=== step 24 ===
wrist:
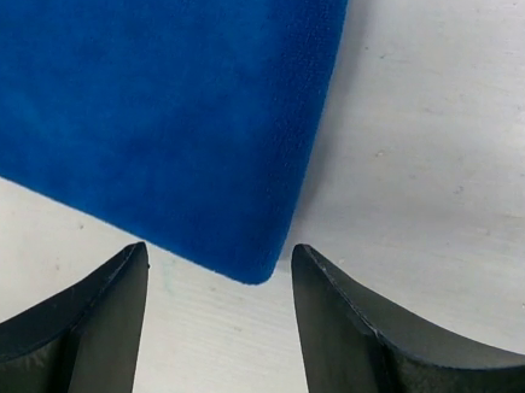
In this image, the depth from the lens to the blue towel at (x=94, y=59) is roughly 186 mm.
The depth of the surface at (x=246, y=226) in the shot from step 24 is 191 mm.
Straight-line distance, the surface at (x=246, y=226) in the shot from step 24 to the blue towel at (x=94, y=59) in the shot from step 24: 91 mm.
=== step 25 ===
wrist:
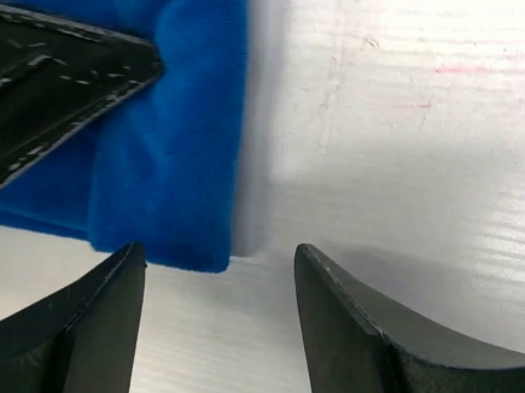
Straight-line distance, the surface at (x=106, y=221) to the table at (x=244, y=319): 66 mm.
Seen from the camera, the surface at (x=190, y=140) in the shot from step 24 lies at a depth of 185 mm.
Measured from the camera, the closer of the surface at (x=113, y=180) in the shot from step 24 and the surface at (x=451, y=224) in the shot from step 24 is the surface at (x=451, y=224) in the shot from step 24.
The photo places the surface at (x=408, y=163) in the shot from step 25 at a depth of 157 mm.
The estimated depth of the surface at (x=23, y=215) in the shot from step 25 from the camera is 205 mm.
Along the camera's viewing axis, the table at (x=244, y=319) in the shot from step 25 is 187 mm out.
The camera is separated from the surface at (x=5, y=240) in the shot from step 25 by 229 mm.
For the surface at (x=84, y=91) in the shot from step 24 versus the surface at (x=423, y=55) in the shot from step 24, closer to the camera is the surface at (x=423, y=55) in the shot from step 24.
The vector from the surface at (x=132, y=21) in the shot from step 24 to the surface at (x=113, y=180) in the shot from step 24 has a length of 68 mm.
